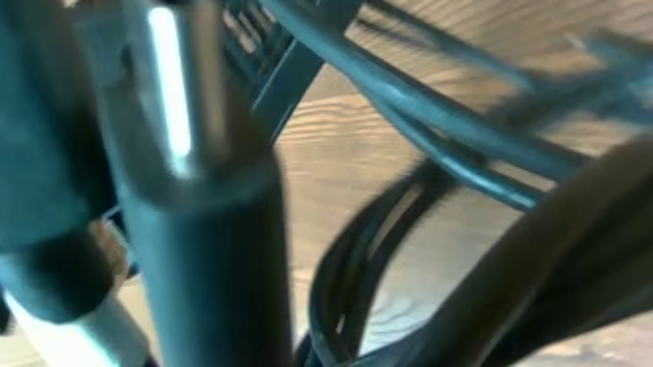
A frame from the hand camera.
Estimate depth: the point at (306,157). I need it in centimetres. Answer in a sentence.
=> Relative to the camera, the point at (306,157) sits at a depth of 60.6 cm.
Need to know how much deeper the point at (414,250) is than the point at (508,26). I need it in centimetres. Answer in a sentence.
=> The extra depth of the point at (414,250) over the point at (508,26) is 11.1 cm.
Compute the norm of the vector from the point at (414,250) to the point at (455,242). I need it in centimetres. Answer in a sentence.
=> The 3D distance between the point at (414,250) and the point at (455,242) comes to 4.8 cm.
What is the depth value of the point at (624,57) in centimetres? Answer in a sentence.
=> Seen from the camera, the point at (624,57) lies at a depth of 31.4 cm.
